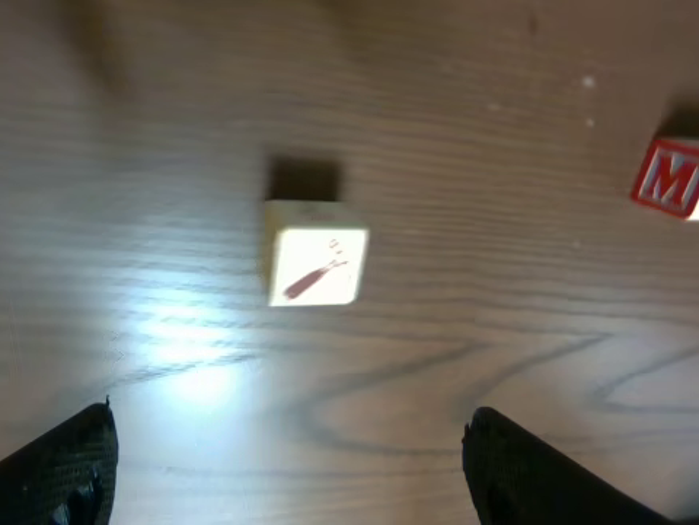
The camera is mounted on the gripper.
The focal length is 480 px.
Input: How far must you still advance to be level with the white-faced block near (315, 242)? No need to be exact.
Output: 8 centimeters
